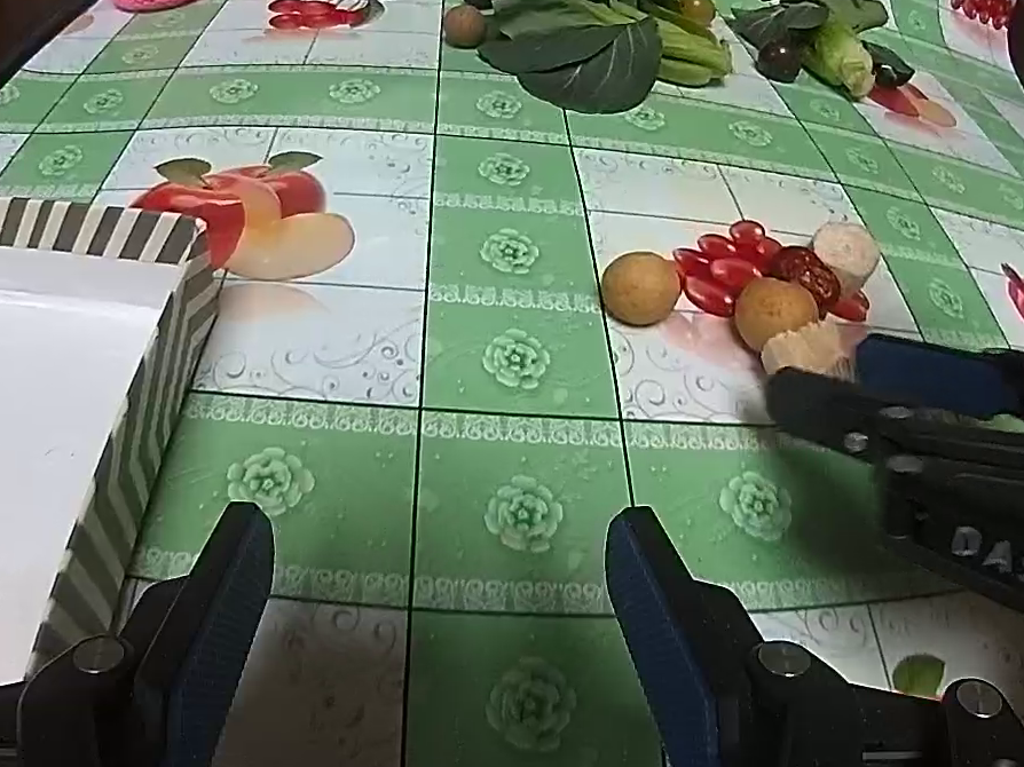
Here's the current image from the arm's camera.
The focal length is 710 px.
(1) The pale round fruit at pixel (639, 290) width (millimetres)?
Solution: around 26 mm
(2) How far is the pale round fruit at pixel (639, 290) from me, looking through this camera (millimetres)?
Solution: around 215 mm
